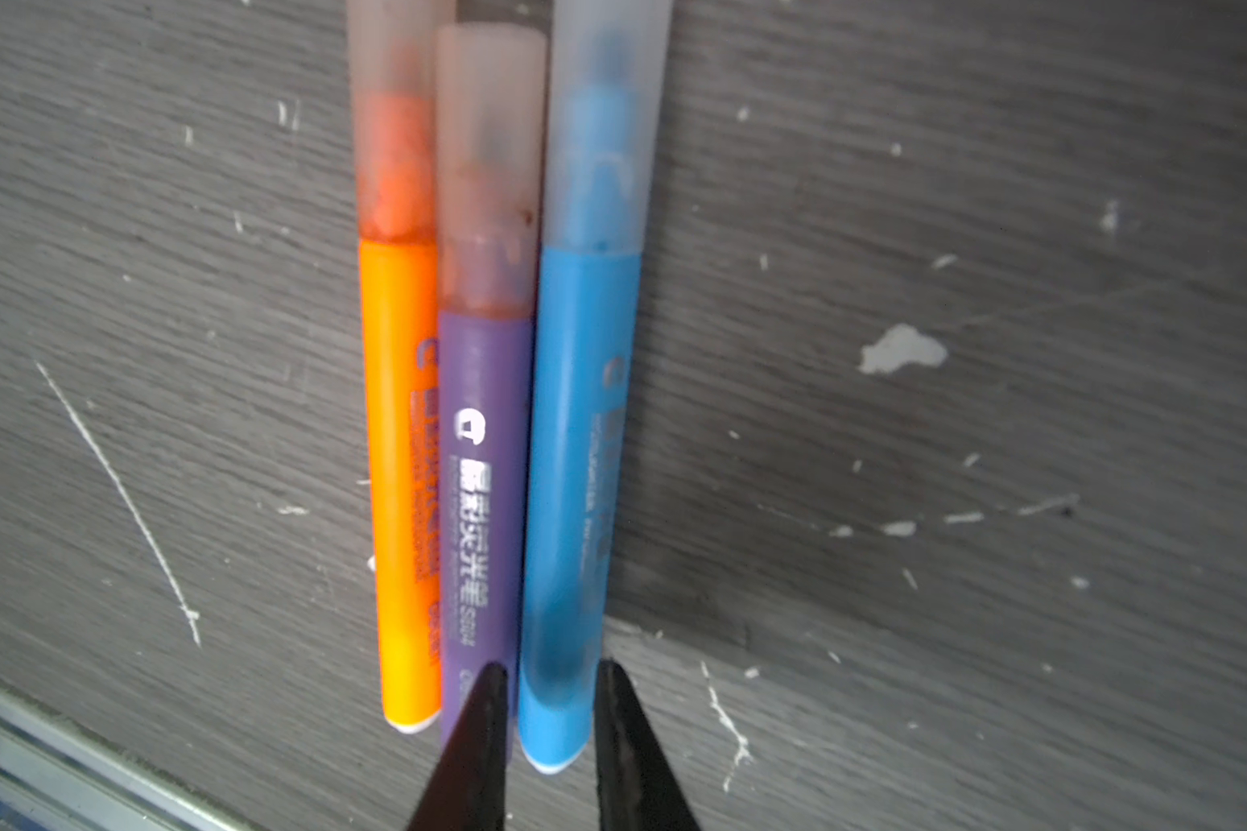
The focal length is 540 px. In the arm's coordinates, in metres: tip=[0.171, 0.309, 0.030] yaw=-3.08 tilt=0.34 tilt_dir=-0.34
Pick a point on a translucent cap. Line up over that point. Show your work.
Translucent cap: at (612, 59)
Where the gripper would land: (558, 670)
Offset right in the image ~ 0.005 m
Offset up in the image ~ 0.092 m
Image right, in the arm's axes = (cos(yaw), sin(yaw)) = (cos(-3.08), sin(-3.08)) = (-0.998, -0.062)
Image up, in the arm's axes = (-sin(yaw), cos(yaw)) = (0.062, -0.998)
Move = offset right * image right + offset up * image up = 0.005 * (-0.998, -0.062) + 0.092 * (0.062, -0.998) = (0.001, -0.092) m
Goal = tip + move = (0.171, 0.309) + (0.001, -0.092) = (0.172, 0.217) m
Distance to move = sqrt(0.001**2 + (-0.092)**2) = 0.092 m
Lined up before the move (within 0.02 m)? 0.092 >= 0.02, so no
